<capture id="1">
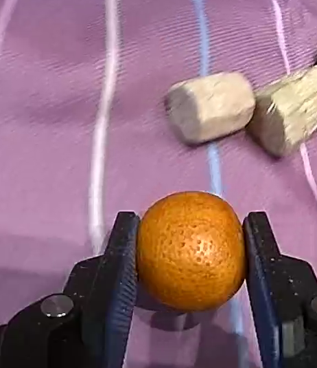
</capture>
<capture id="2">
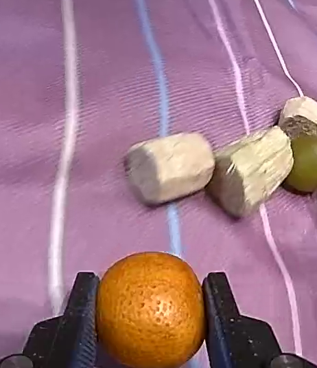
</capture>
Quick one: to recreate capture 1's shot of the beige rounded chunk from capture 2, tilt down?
yes
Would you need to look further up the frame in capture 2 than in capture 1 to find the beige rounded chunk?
no
